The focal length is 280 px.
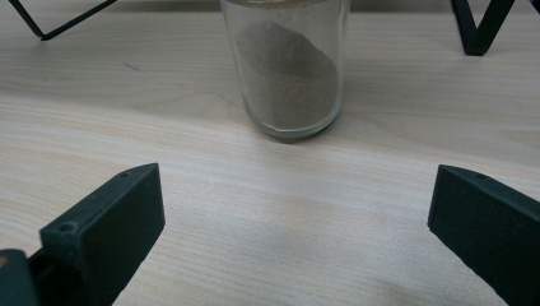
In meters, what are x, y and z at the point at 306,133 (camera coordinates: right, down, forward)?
(0.025, -0.013, 0.189)

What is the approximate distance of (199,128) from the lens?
0.705 feet

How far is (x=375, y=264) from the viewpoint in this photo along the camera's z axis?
0.133 meters

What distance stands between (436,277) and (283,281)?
0.070m

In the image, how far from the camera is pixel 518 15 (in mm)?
271

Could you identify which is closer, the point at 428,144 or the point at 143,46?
the point at 428,144

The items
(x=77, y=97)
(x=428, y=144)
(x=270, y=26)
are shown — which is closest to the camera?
(x=270, y=26)

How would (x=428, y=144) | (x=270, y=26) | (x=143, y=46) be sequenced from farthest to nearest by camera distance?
(x=143, y=46) → (x=428, y=144) → (x=270, y=26)

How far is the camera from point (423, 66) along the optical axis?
9.29 inches

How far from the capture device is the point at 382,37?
275 millimetres

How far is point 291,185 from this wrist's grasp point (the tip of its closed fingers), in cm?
5.9

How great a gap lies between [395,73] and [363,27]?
0.088m

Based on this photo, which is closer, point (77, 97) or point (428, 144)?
point (428, 144)

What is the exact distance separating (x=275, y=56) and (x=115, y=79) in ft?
0.667

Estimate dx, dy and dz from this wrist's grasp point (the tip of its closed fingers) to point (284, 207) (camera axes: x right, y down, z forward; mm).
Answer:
(0, 25, 48)

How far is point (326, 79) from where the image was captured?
16.8 cm

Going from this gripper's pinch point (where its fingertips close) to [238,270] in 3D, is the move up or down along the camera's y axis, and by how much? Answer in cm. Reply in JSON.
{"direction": "down", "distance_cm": 5.3}

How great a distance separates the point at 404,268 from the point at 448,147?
8.9 cm

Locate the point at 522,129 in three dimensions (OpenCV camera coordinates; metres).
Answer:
(0.164, -0.015, 0.178)

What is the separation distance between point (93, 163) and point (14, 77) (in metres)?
0.213

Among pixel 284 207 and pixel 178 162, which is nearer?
pixel 284 207

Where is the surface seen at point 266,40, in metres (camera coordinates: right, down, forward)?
(-0.001, -0.058, 0.144)

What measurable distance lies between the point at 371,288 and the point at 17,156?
0.878 feet

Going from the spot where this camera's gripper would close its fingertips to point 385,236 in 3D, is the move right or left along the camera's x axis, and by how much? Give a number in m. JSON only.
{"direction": "right", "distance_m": 0.051}

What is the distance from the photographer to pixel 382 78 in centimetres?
23.1

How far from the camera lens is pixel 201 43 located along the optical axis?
0.306 meters

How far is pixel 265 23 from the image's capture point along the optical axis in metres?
0.137
